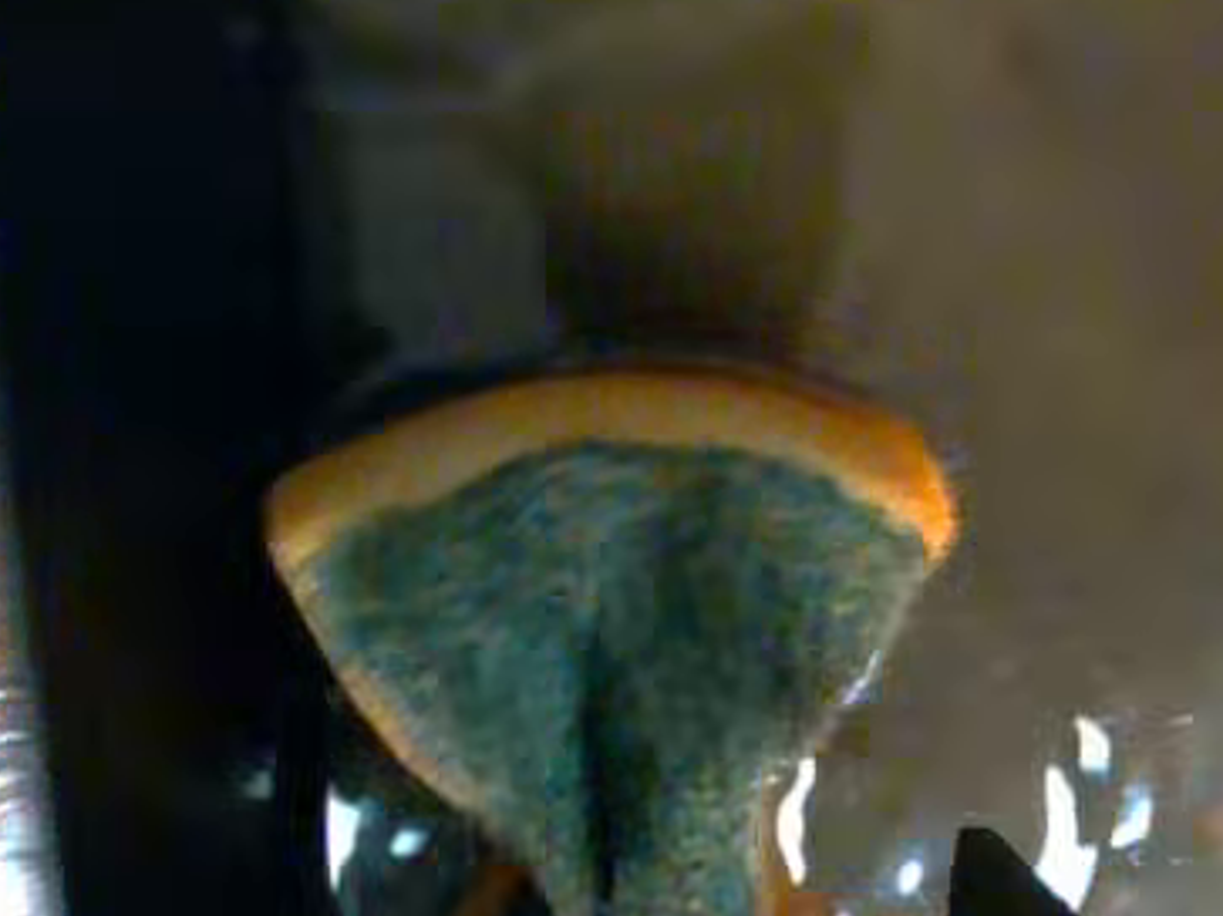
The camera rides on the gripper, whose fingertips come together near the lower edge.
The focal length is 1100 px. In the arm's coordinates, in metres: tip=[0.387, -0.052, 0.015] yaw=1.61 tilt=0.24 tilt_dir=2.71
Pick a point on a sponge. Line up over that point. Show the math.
Sponge: pixel (608, 557)
Going straight down, the gripper lands at: (754, 885)
Offset right in the image ≈ -0.013 m
Offset up in the image ≈ 0.030 m
Image right, in the arm's axes = (cos(yaw), sin(yaw)) = (cos(1.61), sin(1.61)) = (-0.039, 0.999)
Image up, in the arm's axes = (-sin(yaw), cos(yaw)) = (-0.999, -0.039)
Move = offset right × image right + offset up × image up = -0.013 × (-0.039, 0.999) + 0.030 × (-0.999, -0.039) = (-0.029, -0.014) m
Target = tip + move = (0.387, -0.052) + (-0.029, -0.014) = (0.358, -0.066) m
Distance to move = √((-0.029)² + (-0.014)²) = 0.032 m
Lined up to begin with (within 0.02 m)? 0.032 ≥ 0.02, so no
